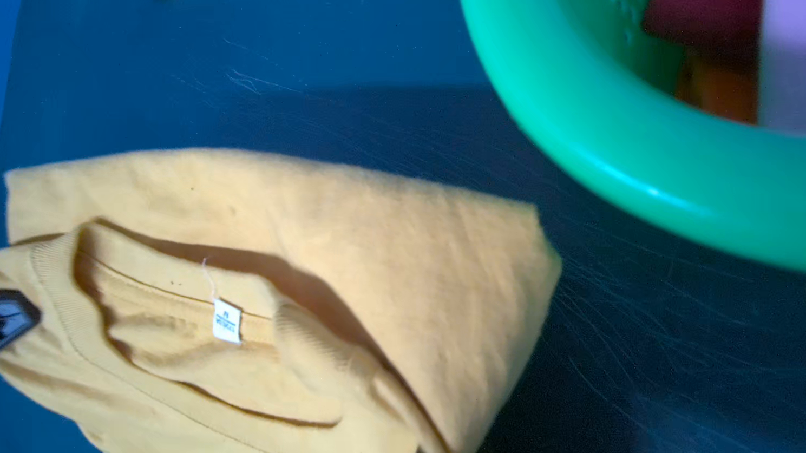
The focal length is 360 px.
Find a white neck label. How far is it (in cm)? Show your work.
Pixel: (228, 319)
Endpoints: (226, 302), (226, 341)
Apparent size = 341 − 302 = 39 px
Actual size ≈ 1.9 cm
Depth = focal length × actual size / apparent size = 360 × 1.9 / 39 = 17.5 cm
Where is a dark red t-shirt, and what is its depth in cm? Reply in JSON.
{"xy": [706, 1], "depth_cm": 10.3}
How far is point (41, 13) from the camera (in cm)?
41.1
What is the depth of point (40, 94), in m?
0.397
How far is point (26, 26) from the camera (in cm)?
42.9
